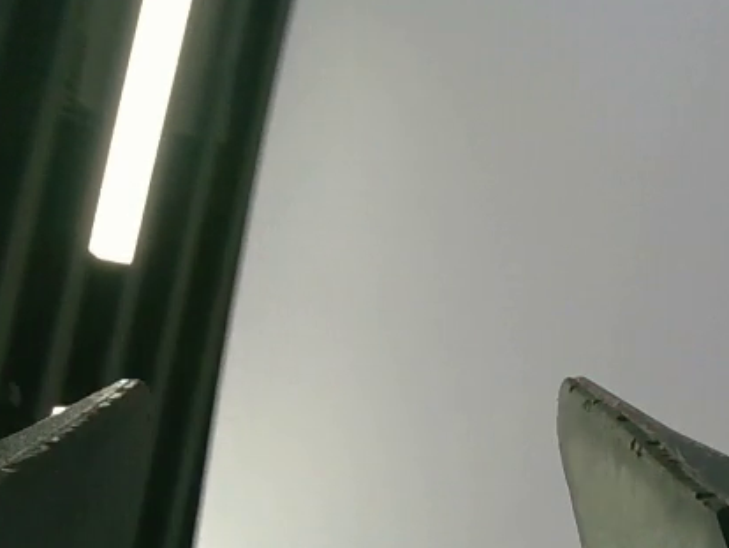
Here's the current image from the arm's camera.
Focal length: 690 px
**Question:** The point at 242,501 and the point at 397,533: which one is nearer to the camera?
Options: the point at 397,533 | the point at 242,501
**Answer:** the point at 397,533

**Question:** Is the point at 57,466 nearer the camera than the point at 331,11, or is it the reverse?
Options: the point at 57,466 | the point at 331,11
**Answer:** the point at 57,466

**Question:** Determine the distance from the point at 331,11 to the point at 108,436.
Options: 462 mm | 958 mm | 223 mm | 108 mm
**Answer:** 958 mm

**Question:** Check whether the point at 555,117 lies at a greater depth than the point at 108,436.
Options: No | Yes
**Answer:** Yes

**Question:** Does the point at 81,536 lie beyond 300 mm of the camera?
Options: Yes | No
**Answer:** No

**Question:** What's the 3D distance the point at 81,536 to the point at 242,501?
Options: 497 mm | 918 mm
**Answer:** 918 mm

